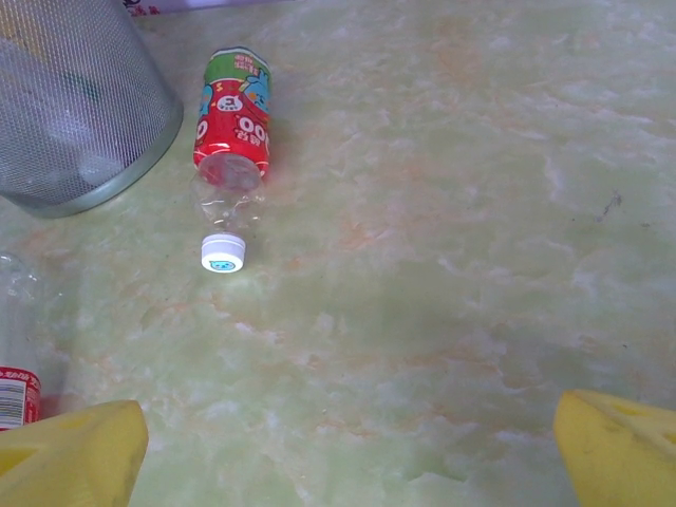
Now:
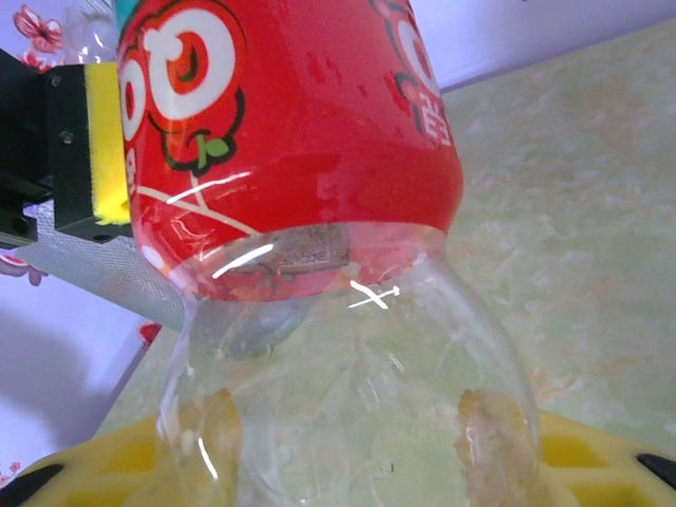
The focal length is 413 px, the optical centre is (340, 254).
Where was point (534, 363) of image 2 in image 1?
[354, 220]
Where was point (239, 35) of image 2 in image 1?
out of view
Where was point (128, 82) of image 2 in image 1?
out of view
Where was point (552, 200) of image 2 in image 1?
[392, 99]
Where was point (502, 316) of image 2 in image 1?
[334, 184]
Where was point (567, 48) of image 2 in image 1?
out of view
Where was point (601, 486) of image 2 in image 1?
on the gripper
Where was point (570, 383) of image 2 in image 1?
[379, 234]
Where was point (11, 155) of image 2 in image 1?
out of view
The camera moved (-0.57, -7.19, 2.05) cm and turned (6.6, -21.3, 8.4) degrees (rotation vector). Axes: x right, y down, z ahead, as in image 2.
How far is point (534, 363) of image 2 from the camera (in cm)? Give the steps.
Same point in image 1: (354, 220)
Lens distortion: small
With the camera's turn undone = (354, 220) rotated by (-6.6, 21.3, -8.4) degrees = (514, 253)
Shift in y = 253 - 363 = -110 px
Pixels from centre = 253 - 254 = -1 px
Depth = (focal length * move down - pixels from centre * move ahead) / shift = (413 * (-7.19) - (-1) * 2.05) / (-110) = (-2969.47 - (-2.05)) / (-110) = -2967.42 / (-110) = 27.0 cm
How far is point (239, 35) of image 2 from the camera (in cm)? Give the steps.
Same point in image 1: out of view, so can't triangulate
Depth by eye ≈ 7.1 cm
